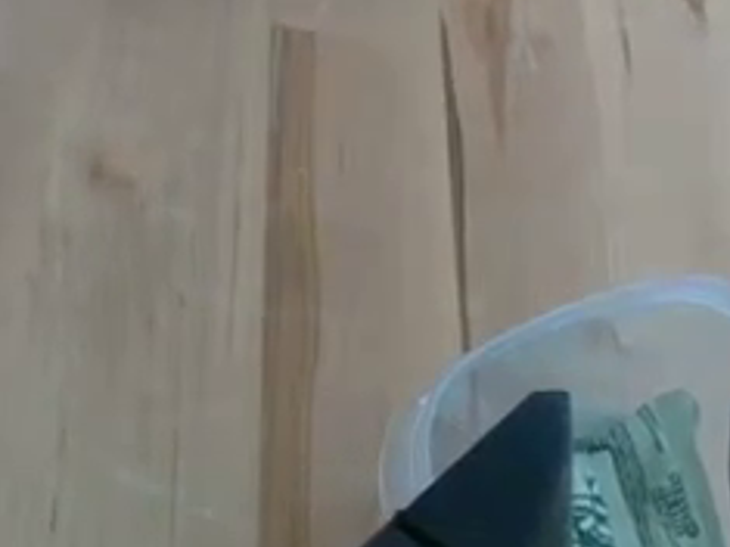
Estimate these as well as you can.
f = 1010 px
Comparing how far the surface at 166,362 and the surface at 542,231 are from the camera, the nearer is the surface at 166,362.
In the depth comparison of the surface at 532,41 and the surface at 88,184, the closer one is the surface at 88,184.
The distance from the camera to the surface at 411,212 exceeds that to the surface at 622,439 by 4.3 centimeters.
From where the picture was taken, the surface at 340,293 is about 22.4 centimeters away.
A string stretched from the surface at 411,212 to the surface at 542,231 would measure 3.3 centimeters.
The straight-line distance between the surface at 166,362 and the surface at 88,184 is 4.2 centimeters.
